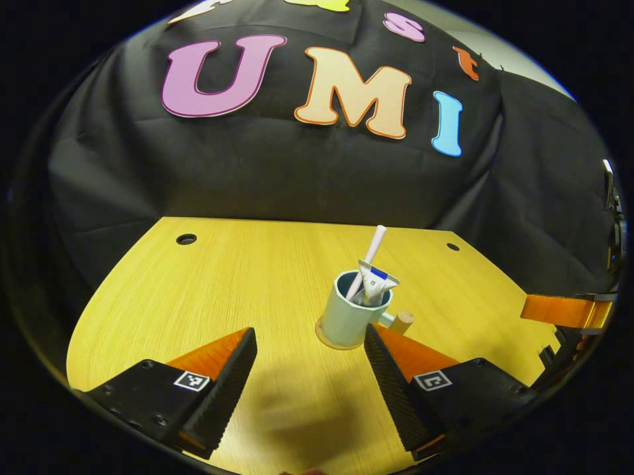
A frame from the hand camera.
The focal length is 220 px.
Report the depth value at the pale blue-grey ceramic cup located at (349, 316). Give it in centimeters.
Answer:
23.7
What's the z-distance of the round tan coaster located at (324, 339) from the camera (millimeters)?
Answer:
282
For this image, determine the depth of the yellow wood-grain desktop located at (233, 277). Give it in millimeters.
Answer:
387
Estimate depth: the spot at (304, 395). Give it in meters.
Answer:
0.190
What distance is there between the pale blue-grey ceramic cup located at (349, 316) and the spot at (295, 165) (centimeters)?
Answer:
46.1
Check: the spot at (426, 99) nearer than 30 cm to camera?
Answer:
Nope
